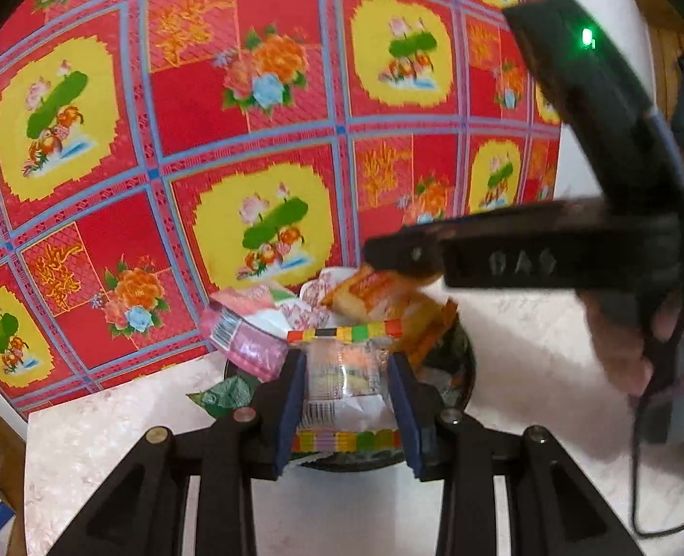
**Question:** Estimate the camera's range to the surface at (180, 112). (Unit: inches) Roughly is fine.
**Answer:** approx. 6 in

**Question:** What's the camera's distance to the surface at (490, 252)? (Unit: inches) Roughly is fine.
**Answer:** approx. 3 in

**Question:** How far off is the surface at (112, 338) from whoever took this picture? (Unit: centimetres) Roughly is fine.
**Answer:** approx. 20 cm

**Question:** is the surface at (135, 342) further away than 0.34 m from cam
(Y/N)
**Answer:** N

